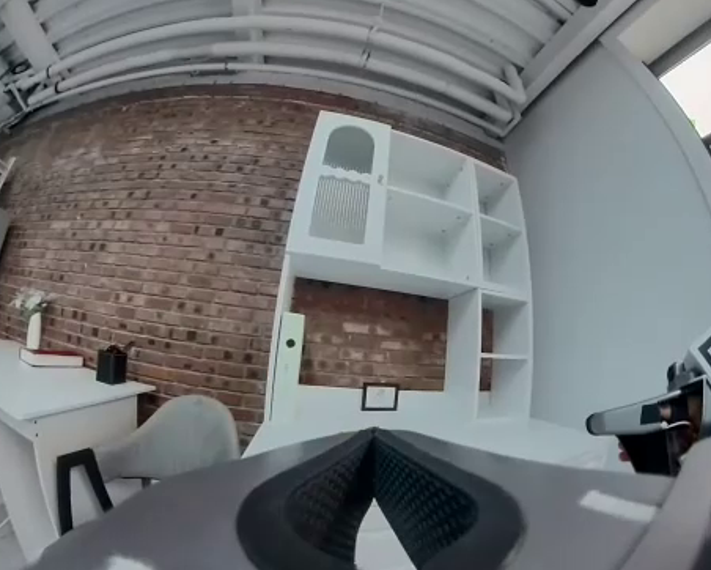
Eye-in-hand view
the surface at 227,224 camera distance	104 centimeters
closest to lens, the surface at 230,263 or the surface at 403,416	The surface at 403,416
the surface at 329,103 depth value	137 centimeters
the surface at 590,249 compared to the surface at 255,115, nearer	The surface at 590,249
